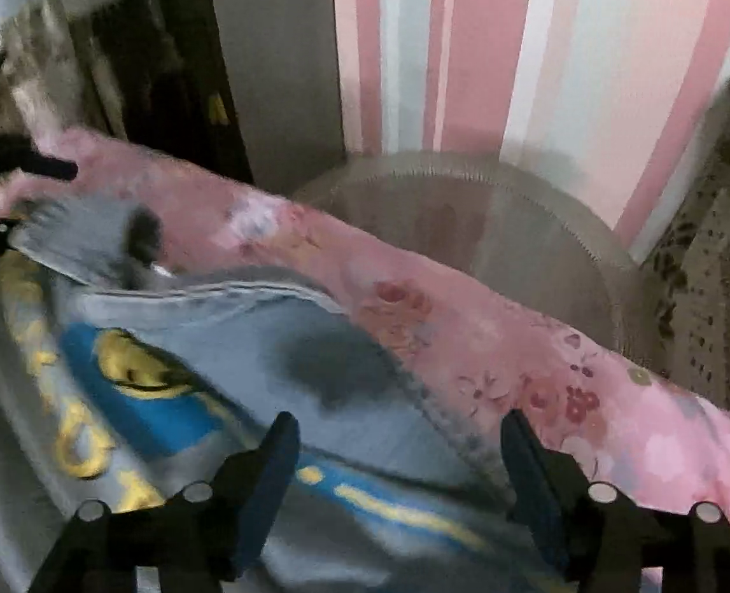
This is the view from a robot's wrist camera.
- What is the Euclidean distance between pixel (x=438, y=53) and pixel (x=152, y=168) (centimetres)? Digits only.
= 46.7
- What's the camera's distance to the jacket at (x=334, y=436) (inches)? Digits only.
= 5.7
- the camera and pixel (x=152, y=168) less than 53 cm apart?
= yep
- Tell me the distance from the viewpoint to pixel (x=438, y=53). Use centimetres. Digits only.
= 53.8
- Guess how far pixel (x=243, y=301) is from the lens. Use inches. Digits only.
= 6.0
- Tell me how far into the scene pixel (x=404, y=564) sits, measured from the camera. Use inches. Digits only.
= 4.5
